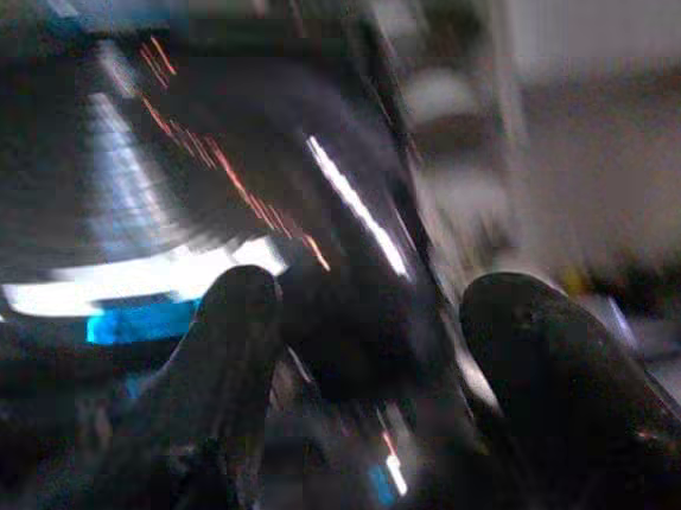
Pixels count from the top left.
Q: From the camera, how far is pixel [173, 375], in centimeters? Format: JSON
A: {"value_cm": 7}
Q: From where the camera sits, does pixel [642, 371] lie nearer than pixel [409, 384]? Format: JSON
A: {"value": true}
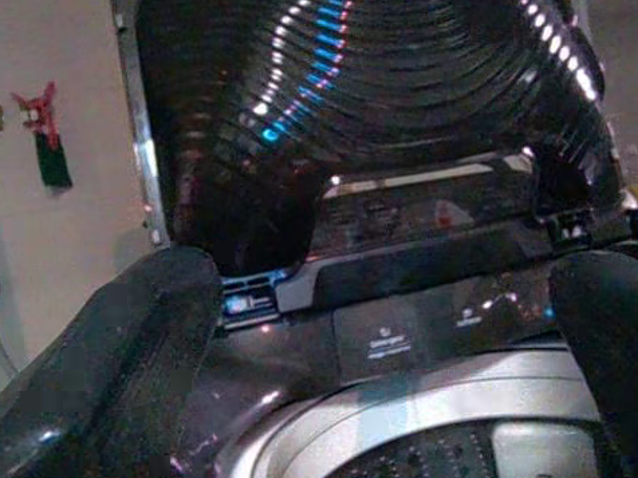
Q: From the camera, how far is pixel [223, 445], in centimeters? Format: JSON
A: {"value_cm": 42}
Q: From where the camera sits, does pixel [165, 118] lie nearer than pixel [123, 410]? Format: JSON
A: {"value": false}
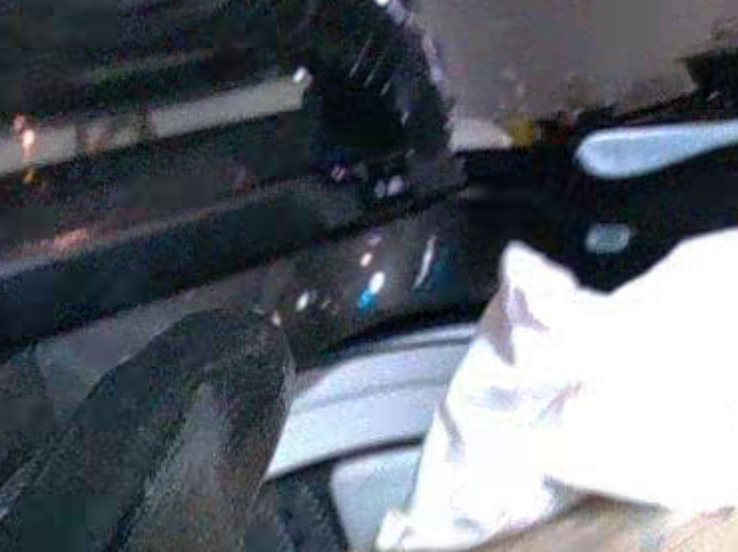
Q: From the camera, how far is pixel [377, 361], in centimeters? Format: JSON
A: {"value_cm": 65}
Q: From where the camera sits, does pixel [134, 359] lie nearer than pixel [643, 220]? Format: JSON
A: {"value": true}
